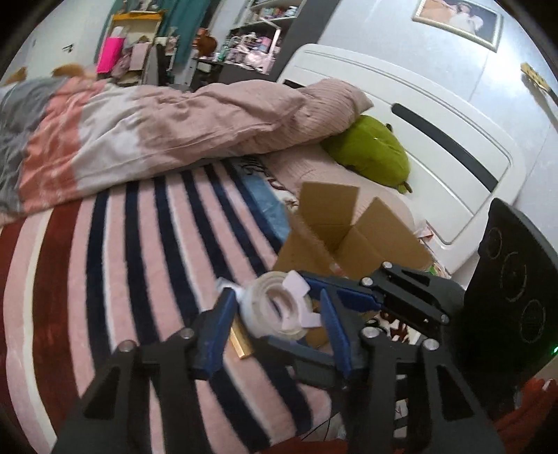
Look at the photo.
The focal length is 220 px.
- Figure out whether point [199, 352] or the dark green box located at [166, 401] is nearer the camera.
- can't see any dark green box
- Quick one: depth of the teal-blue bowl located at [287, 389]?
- not in view
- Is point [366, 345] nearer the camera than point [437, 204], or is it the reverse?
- point [366, 345]
